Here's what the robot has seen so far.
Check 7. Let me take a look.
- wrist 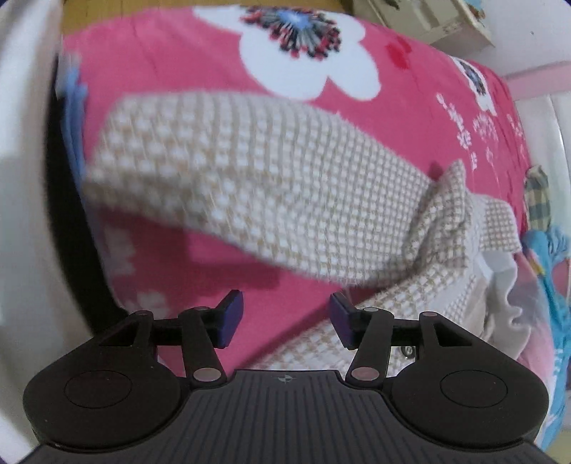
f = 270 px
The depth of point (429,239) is 11 inches.
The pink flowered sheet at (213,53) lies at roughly 7 inches from the camera.
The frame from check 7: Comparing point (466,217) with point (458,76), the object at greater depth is point (458,76).
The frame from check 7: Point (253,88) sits 8 inches from the camera.
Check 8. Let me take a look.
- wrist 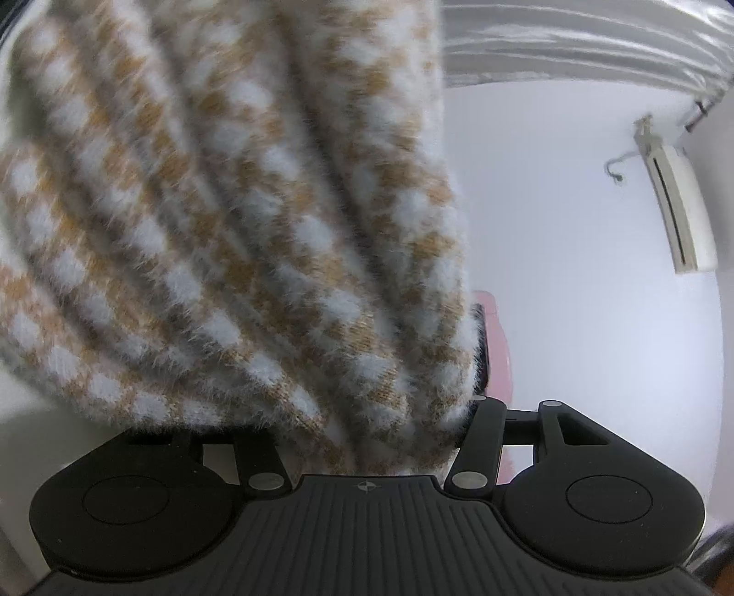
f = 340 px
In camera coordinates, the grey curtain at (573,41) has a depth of 35 inches.
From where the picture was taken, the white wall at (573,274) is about 60 inches away.
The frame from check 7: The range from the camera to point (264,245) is 7 inches.
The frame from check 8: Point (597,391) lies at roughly 57 inches from the camera.
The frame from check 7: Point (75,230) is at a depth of 5 inches.
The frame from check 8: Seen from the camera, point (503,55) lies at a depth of 40 inches.
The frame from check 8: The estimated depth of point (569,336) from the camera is 59 inches.
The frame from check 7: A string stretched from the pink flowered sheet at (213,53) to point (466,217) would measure 13 inches.
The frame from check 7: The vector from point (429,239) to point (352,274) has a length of 5 inches.
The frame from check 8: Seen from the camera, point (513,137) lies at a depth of 57 inches.
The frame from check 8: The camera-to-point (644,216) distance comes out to 57 inches.
